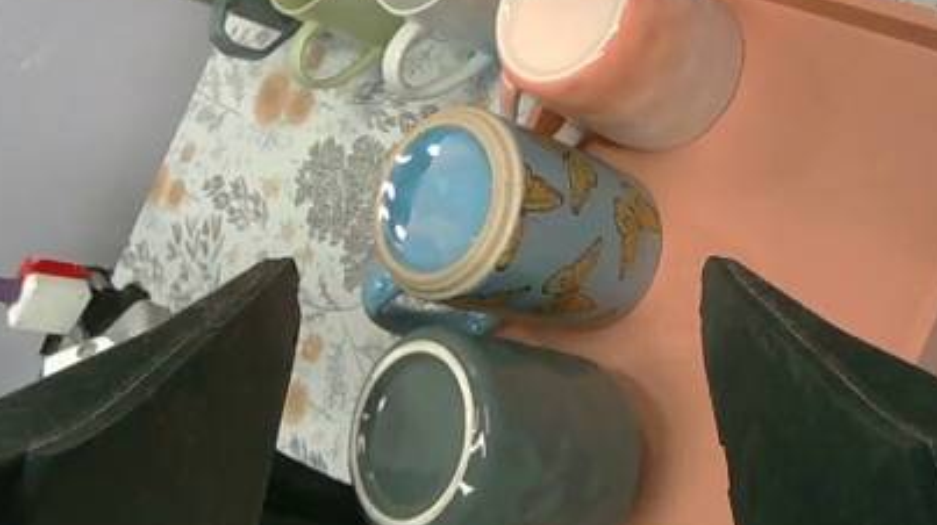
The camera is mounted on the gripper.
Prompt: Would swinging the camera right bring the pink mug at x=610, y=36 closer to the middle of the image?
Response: yes

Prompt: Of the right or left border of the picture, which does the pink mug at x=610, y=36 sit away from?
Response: left

